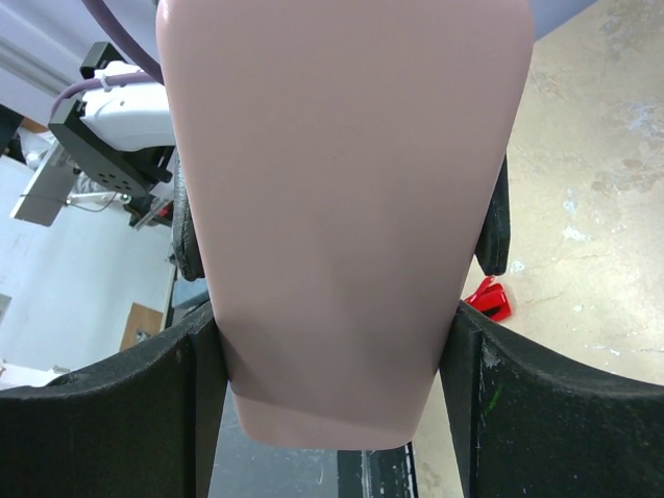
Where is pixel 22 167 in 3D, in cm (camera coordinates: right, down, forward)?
(-184.5, -48.7, 244.6)

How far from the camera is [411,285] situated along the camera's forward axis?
10.5 centimetres

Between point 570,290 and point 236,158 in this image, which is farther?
point 570,290

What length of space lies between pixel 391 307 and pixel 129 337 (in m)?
2.910

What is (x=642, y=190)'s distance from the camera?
422mm

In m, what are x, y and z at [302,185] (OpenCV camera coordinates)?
(-0.006, -0.014, 0.089)

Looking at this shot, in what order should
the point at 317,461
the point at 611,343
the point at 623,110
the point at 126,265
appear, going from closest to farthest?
the point at 611,343, the point at 623,110, the point at 317,461, the point at 126,265

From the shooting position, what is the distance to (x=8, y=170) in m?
2.390

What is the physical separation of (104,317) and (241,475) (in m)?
2.245

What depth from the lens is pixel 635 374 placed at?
365 mm

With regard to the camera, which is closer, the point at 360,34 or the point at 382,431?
the point at 360,34

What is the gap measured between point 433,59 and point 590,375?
64mm

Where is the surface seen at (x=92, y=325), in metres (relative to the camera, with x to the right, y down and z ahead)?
(-1.441, 0.461, 2.454)

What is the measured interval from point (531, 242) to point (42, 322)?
2604 millimetres

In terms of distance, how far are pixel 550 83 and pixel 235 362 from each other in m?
0.606

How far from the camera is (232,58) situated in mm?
74

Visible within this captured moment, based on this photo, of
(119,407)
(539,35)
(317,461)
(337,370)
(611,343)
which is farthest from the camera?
(539,35)

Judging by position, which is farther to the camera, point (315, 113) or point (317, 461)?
point (317, 461)

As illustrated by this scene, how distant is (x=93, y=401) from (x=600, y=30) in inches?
27.22

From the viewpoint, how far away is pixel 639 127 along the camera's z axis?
45.0 cm

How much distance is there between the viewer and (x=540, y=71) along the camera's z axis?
578mm

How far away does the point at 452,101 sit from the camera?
7.8 cm

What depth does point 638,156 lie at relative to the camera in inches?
17.27
